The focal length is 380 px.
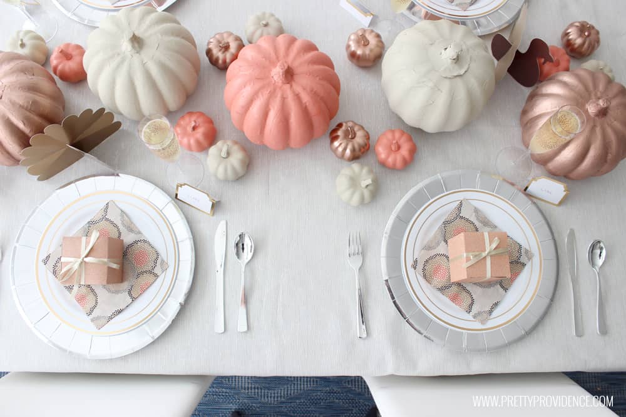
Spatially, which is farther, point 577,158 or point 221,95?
point 221,95

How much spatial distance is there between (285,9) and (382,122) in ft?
1.48

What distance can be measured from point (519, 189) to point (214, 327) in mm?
829

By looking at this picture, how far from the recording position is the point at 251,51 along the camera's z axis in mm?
859

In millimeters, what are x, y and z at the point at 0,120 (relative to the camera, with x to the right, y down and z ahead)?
(-696, -197, 845)

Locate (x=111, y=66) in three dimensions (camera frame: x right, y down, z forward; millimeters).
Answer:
(-455, -321, 858)

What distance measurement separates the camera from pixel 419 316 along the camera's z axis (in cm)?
88

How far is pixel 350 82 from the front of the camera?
1064mm

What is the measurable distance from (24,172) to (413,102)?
3.29 feet

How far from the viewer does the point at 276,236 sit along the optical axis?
0.96 m

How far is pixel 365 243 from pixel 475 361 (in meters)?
0.38

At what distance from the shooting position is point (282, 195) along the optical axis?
38.6 inches

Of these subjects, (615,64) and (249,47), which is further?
(615,64)

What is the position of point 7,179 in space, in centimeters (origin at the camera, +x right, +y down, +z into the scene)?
(-79, -7, 99)

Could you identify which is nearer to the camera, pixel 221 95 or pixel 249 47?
pixel 249 47

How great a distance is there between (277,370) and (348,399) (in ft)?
2.56

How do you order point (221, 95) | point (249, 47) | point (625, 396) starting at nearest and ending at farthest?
point (249, 47) < point (221, 95) < point (625, 396)

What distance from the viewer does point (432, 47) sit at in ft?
2.81

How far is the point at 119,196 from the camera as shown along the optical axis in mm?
947

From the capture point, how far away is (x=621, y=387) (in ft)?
5.04

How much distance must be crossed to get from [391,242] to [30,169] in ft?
2.78

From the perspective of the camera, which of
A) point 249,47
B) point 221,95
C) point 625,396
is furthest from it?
point 625,396

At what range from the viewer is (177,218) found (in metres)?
0.94
